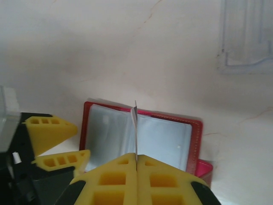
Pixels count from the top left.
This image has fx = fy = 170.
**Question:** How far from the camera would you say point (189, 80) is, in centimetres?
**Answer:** around 18.6 centimetres

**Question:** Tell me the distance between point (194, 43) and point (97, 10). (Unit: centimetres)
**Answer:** around 14.9 centimetres

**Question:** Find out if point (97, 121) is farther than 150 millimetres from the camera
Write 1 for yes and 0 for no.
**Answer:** 1

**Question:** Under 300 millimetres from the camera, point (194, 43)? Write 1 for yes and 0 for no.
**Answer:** 1

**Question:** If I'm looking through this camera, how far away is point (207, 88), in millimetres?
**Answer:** around 178 millimetres

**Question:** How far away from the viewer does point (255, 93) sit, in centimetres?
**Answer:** around 16.0 centimetres

